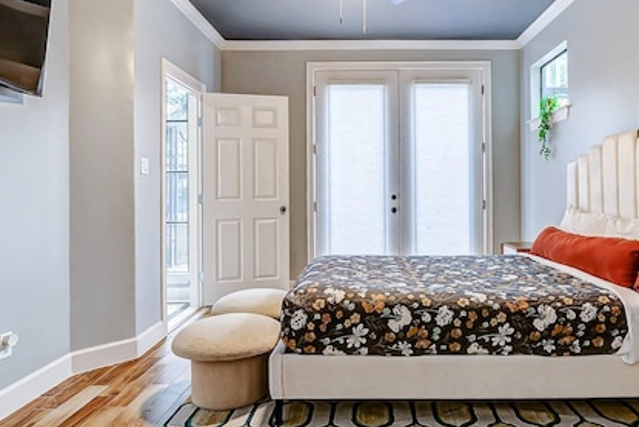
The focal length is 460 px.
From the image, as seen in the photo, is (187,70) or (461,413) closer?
(461,413)

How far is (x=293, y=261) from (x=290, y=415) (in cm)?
272

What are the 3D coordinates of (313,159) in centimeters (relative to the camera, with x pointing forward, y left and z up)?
(492, 6, 59)

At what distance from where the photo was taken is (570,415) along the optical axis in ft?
7.58

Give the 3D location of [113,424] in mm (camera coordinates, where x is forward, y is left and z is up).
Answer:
(2323, 978, -989)

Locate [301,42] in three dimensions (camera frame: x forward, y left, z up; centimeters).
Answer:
(479, 20, 184)

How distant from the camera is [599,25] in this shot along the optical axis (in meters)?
3.10

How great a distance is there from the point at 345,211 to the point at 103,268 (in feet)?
8.57

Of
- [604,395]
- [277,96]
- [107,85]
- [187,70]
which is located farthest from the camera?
[277,96]

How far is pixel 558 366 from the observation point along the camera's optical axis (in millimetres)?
2144

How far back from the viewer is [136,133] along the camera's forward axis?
3032 mm

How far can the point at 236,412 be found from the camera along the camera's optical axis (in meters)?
2.41

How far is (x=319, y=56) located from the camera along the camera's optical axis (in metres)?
4.83

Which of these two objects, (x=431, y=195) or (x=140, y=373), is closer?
(x=140, y=373)

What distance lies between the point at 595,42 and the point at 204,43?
10.9ft

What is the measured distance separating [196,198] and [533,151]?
3.31 meters

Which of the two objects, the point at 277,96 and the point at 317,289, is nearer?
the point at 317,289

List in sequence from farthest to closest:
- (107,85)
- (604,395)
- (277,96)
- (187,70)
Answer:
1. (277,96)
2. (187,70)
3. (107,85)
4. (604,395)

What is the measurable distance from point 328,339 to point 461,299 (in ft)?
2.08

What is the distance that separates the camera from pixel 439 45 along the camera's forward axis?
4755mm

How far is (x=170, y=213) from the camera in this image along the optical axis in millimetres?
4824

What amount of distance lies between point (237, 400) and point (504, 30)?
4.07m

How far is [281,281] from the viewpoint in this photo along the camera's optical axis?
4.65 meters
